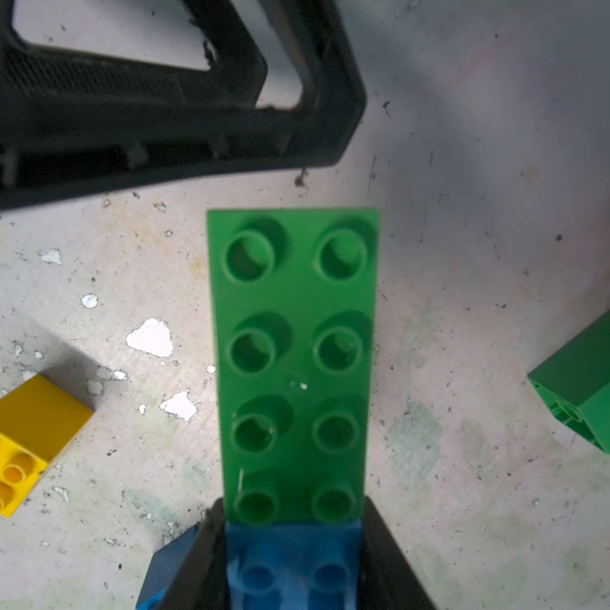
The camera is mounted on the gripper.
Query: To avoid a collision with the square yellow brick located at (10,443), should the gripper sidestep left or right?
(A) right
(B) left
Result: (A) right
Query: If the square yellow brick located at (10,443) stays put, which way does the blue lego brick located at (291,568) go to reach it, right or left?
(A) right
(B) left
Result: (B) left
Query: Is the blue lego brick located at (291,568) farther from the camera than the square yellow brick located at (10,443)? Pick farther if so, closer if not.
(A) farther
(B) closer
Result: (B) closer
